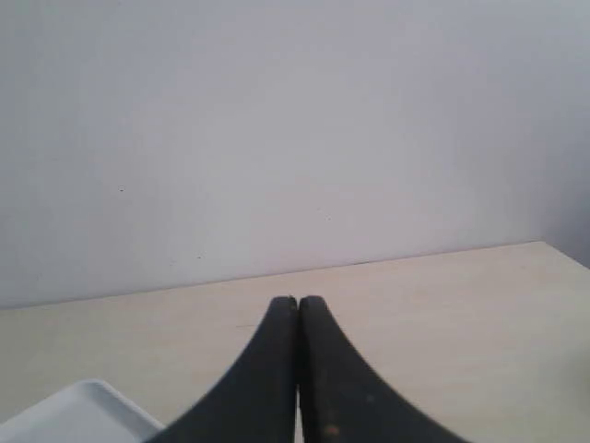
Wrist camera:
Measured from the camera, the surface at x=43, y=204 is 25.9in away.
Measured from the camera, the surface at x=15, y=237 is 26.5in away.
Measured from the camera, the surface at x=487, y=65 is 25.0in away.
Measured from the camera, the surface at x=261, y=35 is 23.6in away.
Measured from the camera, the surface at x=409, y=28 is 24.0in away.
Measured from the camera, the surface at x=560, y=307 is 22.2in away.
